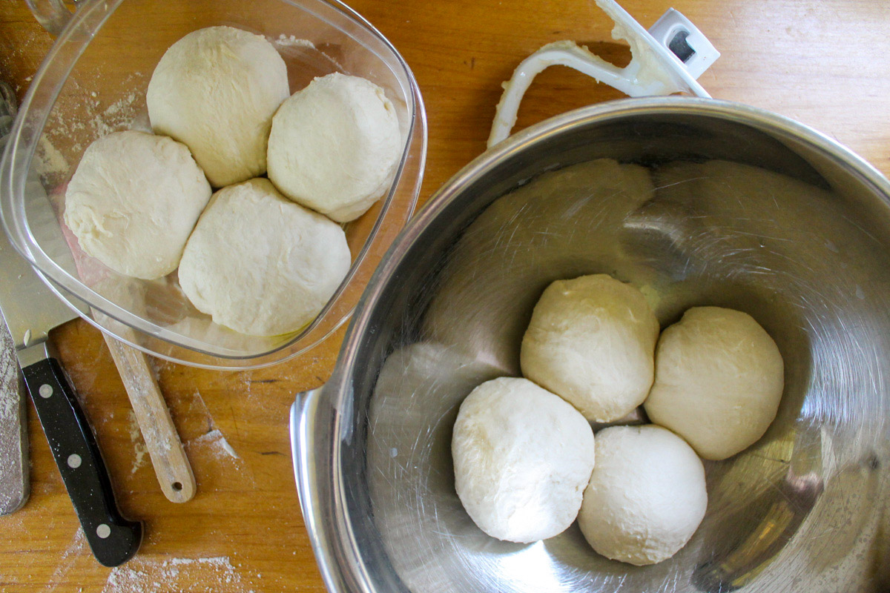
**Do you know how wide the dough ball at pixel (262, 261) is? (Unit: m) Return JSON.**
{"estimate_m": 0.082}

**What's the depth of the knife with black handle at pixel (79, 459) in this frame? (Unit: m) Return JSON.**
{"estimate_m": 0.339}

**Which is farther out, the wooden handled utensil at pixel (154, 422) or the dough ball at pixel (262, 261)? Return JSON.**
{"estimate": "wooden handled utensil"}

